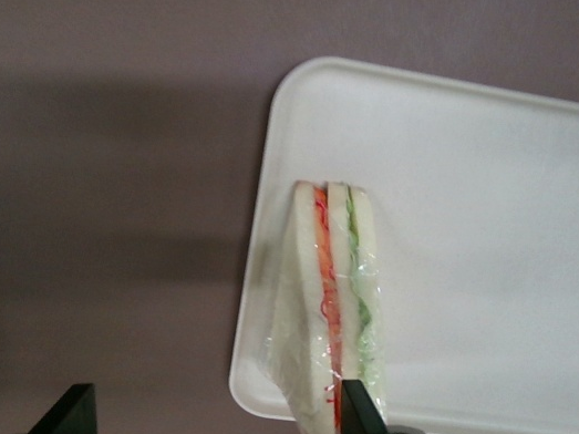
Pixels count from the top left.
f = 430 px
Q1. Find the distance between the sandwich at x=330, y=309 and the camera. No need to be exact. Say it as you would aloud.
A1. Two hundred thirty-five millimetres.

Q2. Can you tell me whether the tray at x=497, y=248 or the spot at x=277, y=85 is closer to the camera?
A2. The spot at x=277, y=85.

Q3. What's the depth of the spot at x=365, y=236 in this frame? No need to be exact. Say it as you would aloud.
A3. Two hundred seventy-three millimetres.

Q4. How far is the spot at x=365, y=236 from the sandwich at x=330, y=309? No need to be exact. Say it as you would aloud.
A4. Sixty millimetres.

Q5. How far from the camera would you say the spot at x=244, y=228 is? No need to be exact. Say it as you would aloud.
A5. Two hundred ninety-one millimetres.

